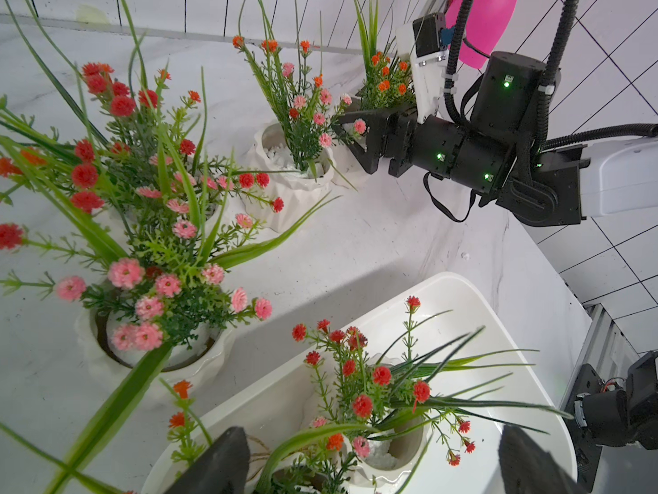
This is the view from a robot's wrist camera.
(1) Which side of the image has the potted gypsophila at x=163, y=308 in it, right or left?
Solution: left
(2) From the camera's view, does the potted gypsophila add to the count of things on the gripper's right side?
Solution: no
